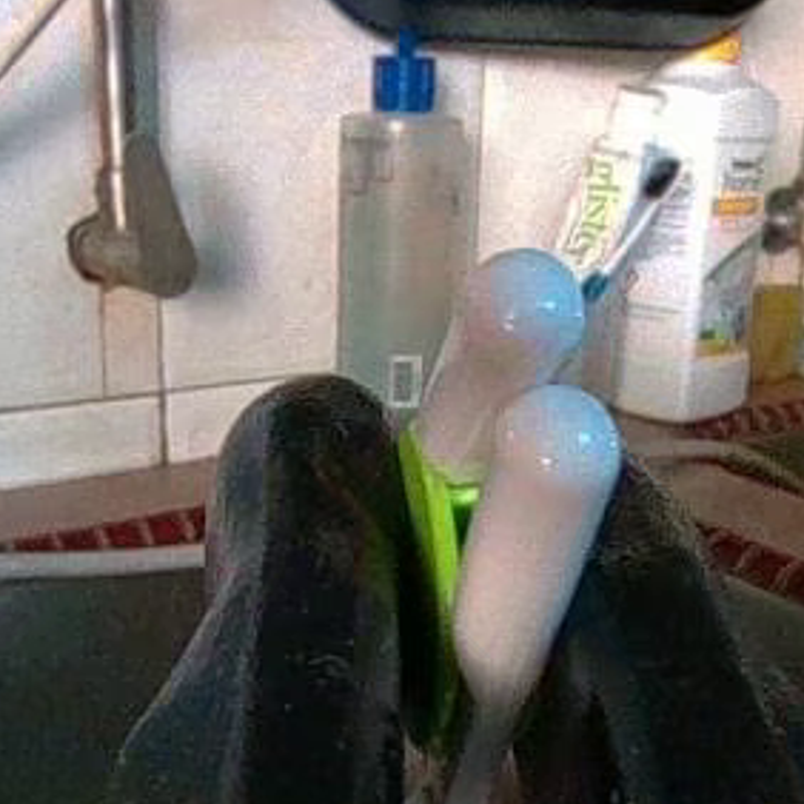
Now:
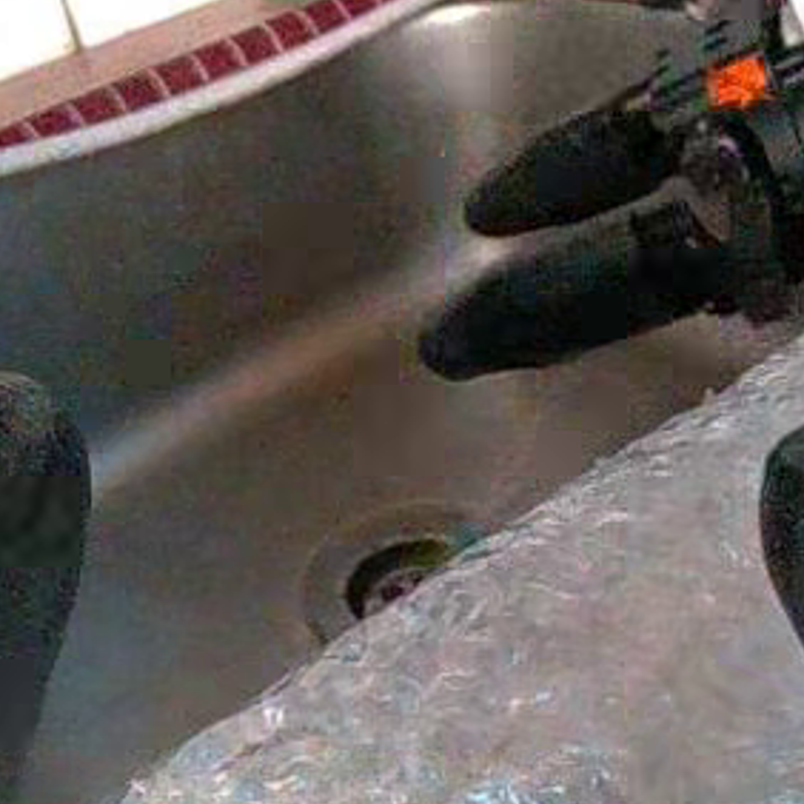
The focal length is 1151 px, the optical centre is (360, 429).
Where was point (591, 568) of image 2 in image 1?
out of view
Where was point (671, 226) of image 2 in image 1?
out of view
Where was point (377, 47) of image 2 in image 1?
hidden
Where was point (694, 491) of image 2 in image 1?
out of view
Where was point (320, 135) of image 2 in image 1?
hidden
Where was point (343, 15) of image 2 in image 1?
hidden
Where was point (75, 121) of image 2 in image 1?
[144, 538]
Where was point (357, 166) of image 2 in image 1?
hidden
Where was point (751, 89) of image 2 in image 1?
hidden
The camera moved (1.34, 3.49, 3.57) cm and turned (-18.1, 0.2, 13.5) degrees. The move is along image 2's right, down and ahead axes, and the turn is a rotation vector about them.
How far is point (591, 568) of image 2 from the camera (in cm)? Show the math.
Match in image 1: out of view, so can't triangulate
Depth by eye ~ 13.7 cm
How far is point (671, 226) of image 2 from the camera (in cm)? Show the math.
Match in image 1: out of view, so can't triangulate
Depth by eye ~ 25.4 cm
